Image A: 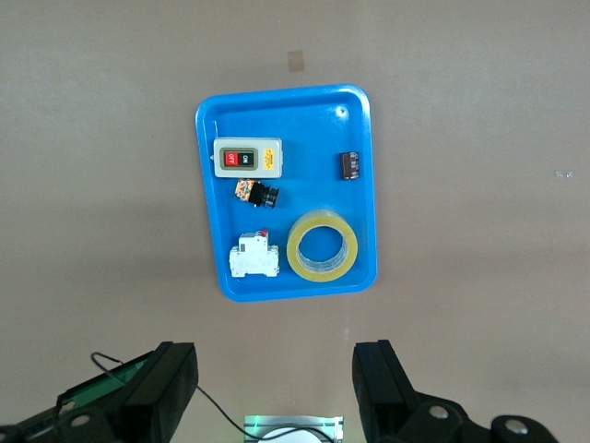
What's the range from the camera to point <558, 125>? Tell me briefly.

It's 57.1 cm away.

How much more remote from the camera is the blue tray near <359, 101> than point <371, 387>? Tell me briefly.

Roughly 39.7 cm farther from the camera.

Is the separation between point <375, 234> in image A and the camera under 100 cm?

Yes

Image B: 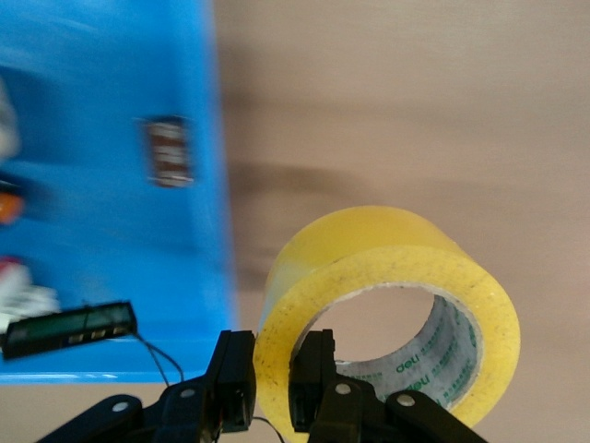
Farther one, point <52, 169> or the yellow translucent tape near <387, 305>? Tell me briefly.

The yellow translucent tape near <387, 305> is deeper.

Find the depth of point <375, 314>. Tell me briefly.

Its depth is about 32.7 cm.

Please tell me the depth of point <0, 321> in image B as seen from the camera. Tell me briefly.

It's about 27.8 cm away.

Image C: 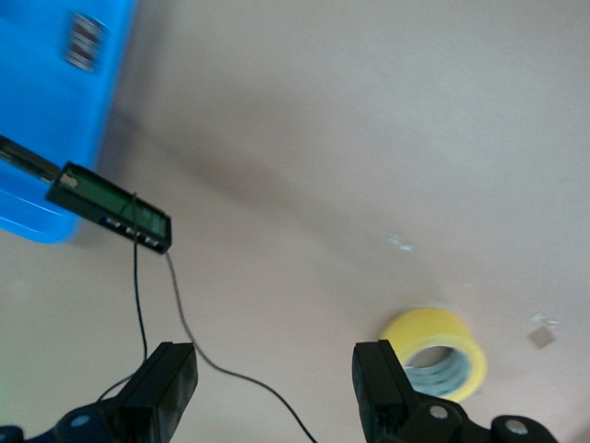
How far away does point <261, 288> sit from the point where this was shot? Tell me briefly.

About 42.6 cm.

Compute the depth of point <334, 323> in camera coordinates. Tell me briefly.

Approximately 44.0 cm.

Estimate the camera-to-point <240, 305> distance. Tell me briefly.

Looks like 43.6 cm.

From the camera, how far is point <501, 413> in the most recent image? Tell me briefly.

Around 48.0 cm.

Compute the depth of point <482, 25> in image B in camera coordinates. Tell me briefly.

Depth: 21.8 cm.

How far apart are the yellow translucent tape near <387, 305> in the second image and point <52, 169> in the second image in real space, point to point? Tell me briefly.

Estimated: 29.0 cm.

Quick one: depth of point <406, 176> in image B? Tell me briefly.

Close to 26.5 cm.

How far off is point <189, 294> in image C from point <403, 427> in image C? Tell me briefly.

Just about 37.5 cm.

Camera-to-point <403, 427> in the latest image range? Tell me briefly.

I'd estimate 9.6 cm.

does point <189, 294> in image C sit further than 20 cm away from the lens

Yes

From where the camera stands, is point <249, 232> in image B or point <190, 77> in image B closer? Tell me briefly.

Point <190, 77> in image B is the nearer one.

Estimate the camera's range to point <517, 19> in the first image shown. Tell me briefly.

Approximately 53.5 cm.

